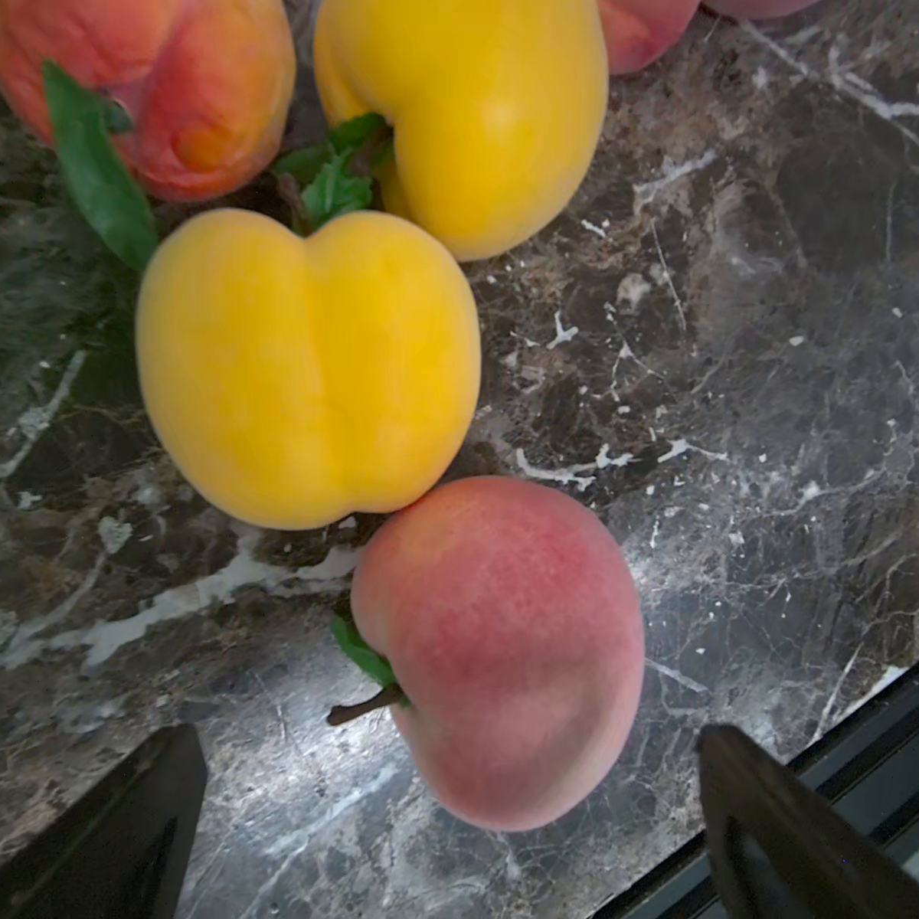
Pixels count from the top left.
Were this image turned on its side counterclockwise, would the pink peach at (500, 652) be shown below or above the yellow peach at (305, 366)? above
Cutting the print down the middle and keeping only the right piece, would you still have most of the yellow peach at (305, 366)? no
